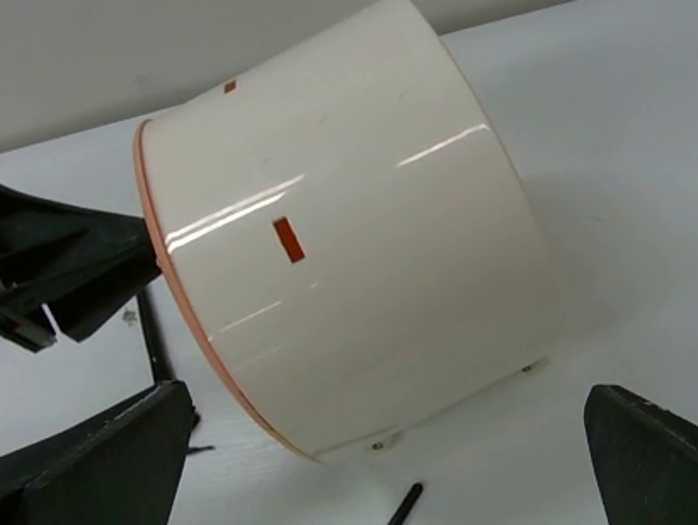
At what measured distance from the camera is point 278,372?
314mm

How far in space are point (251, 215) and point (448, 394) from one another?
0.146 meters

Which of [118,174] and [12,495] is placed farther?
[118,174]

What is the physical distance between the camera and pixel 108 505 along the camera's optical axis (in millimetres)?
109

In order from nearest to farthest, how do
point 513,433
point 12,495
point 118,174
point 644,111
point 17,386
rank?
1. point 12,495
2. point 513,433
3. point 644,111
4. point 17,386
5. point 118,174

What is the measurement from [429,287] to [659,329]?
0.783 feet

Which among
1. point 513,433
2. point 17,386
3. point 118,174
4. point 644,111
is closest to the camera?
point 513,433

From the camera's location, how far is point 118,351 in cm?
63.9

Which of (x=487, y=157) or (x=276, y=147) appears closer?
(x=487, y=157)

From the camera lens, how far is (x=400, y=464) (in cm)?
48.8

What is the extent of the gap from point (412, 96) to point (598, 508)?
0.294 m

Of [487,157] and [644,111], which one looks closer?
[487,157]

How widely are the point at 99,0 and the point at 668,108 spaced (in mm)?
531

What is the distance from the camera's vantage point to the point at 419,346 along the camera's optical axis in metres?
0.329

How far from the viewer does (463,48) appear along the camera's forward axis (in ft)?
2.164

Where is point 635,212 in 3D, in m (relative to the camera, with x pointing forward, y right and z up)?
(0.514, 0.224, 0.039)

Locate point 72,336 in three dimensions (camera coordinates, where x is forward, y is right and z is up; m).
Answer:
(0.389, -0.158, -0.043)

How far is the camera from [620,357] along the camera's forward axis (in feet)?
1.529

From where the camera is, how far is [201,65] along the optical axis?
73.1 centimetres

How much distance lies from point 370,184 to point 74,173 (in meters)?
0.578

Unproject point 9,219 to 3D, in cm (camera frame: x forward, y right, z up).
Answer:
(36.4, -17.9, 2.3)

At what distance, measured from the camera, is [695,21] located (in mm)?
578

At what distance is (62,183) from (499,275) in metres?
0.619
